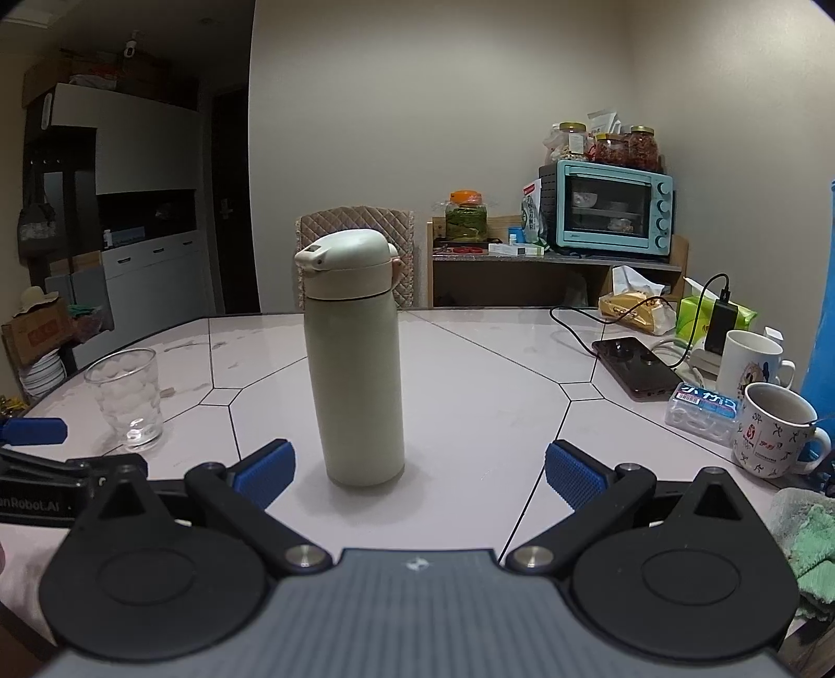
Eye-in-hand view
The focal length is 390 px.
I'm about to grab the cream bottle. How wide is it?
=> 6.5 centimetres
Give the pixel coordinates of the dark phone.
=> x=633, y=373
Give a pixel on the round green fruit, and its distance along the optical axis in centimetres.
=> not in the image
